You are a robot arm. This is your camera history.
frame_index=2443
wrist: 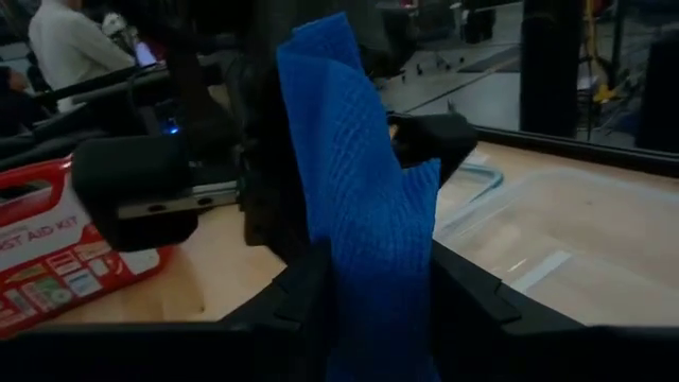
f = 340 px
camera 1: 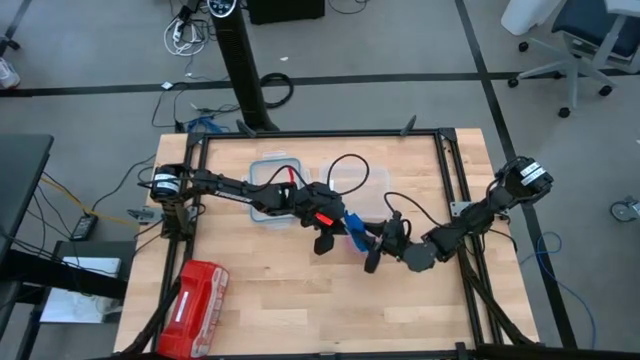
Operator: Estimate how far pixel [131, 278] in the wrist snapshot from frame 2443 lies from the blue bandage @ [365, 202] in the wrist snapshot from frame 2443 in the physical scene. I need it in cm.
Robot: Approx. 46.0 cm.
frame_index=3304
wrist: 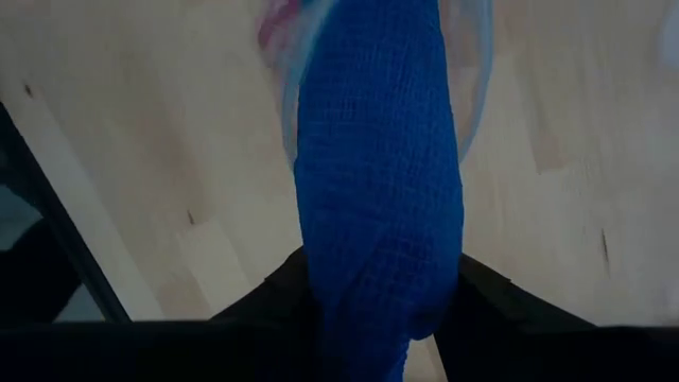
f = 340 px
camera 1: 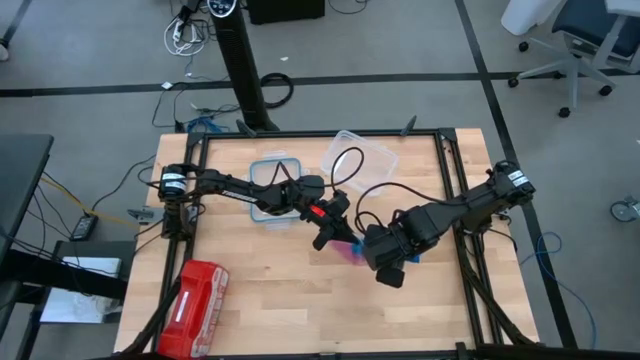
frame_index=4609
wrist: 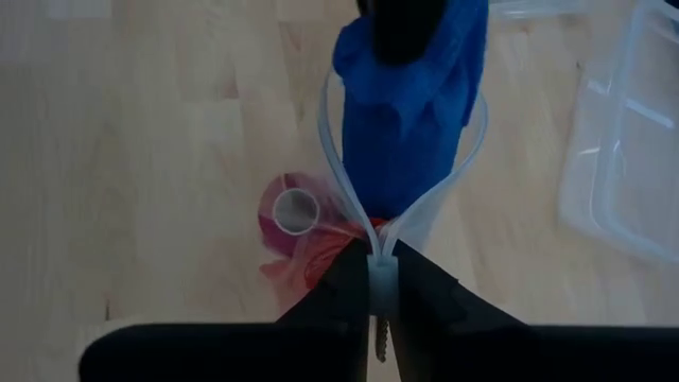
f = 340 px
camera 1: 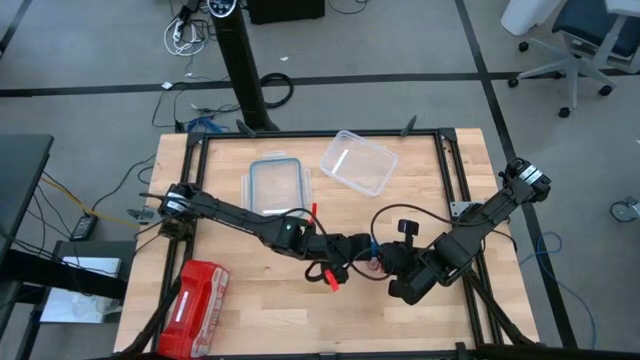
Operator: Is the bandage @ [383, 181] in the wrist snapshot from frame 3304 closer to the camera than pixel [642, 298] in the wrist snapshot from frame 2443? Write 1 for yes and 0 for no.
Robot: 1
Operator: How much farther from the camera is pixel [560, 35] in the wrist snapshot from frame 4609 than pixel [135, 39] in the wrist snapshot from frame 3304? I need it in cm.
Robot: 12.0 cm.
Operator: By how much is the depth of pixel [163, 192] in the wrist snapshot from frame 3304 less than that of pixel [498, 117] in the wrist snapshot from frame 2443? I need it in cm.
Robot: 236.0 cm.
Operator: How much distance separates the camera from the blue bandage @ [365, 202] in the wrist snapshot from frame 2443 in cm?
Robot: Approx. 8.7 cm.
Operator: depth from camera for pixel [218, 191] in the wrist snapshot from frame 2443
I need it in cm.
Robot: Approx. 15.8 cm.
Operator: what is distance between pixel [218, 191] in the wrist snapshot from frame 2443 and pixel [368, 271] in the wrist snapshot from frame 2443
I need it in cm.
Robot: Approx. 10.0 cm.
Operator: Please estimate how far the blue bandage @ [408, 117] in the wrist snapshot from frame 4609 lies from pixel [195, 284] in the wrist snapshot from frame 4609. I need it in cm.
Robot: Approx. 21.2 cm.
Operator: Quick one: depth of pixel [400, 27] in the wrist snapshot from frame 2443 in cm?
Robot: Approx. 14.0 cm.
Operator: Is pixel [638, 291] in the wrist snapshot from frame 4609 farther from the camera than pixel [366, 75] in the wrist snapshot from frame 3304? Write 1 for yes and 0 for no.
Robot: 1
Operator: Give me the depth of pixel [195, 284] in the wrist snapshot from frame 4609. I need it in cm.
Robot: Approx. 24.6 cm.
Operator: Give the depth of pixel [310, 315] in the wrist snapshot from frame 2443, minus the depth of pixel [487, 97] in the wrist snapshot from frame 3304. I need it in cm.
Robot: -20.0 cm.
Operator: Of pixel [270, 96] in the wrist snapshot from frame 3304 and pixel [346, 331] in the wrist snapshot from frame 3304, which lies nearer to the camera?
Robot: Pixel [346, 331] in the wrist snapshot from frame 3304.
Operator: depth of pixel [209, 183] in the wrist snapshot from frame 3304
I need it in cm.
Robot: Approx. 27.7 cm.
